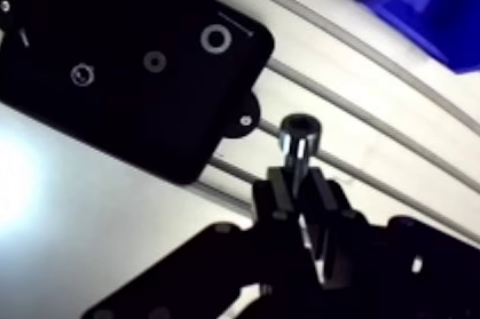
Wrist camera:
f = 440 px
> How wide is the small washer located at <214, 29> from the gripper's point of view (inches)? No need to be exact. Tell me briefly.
In reality, the small washer located at <214, 29> is 1 in wide.
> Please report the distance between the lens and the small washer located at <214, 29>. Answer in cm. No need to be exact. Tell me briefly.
The range from the camera to the small washer located at <214, 29> is 33 cm.
